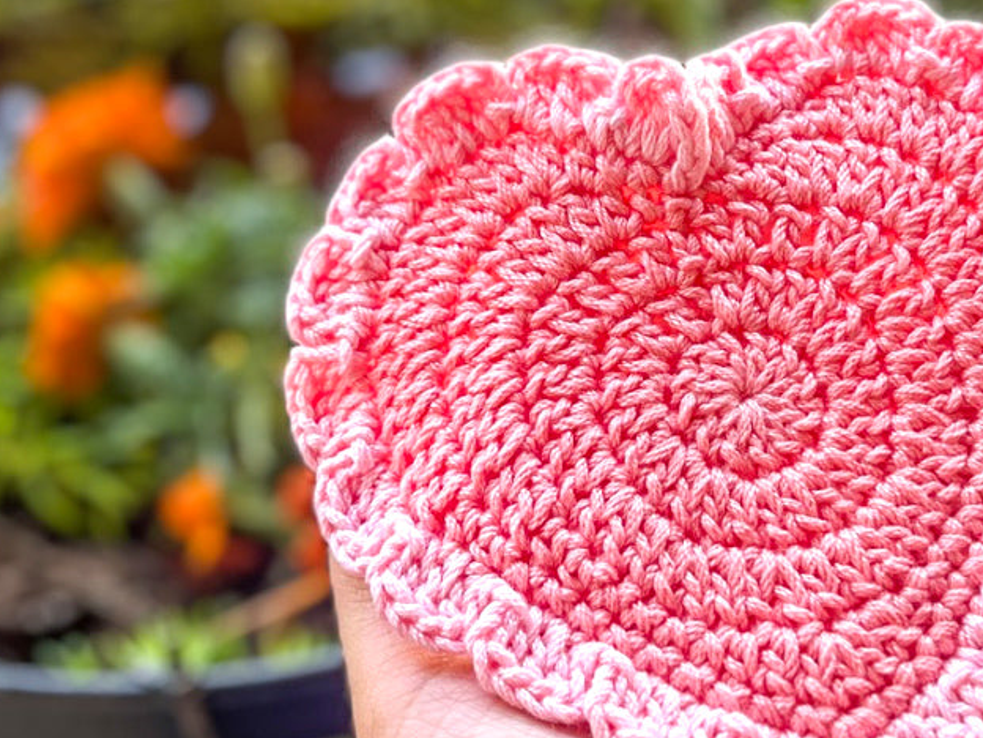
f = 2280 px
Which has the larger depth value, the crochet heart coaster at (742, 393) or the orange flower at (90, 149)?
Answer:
The orange flower
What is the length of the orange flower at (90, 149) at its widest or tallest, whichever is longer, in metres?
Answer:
0.052 m
